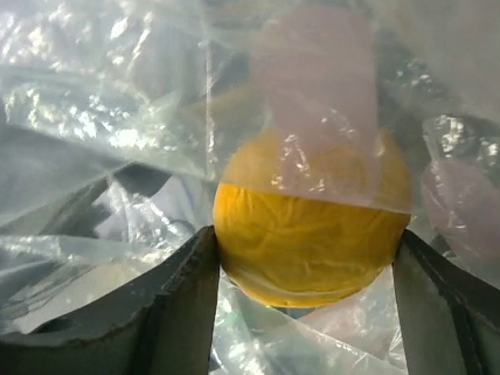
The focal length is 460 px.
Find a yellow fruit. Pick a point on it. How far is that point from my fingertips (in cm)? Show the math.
Where the fingertips would meet: pixel (309, 234), depth ≈ 14.9 cm
Yellow fruit: pixel (296, 251), depth ≈ 12.6 cm
Forward = object depth − fingertip depth = 12.6 − 14.9 = -2.3 cm
Right of the fingertips ≈ -0.4 cm
Down from the fingertips ≈ 0.2 cm
Distance = √(forward² + right² + down²) = √((-2.3)² + (-0.4)² + 0.2²) = 2.3 cm
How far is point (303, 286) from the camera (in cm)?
13.0
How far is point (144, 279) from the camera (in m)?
0.10
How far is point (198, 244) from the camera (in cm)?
12.1
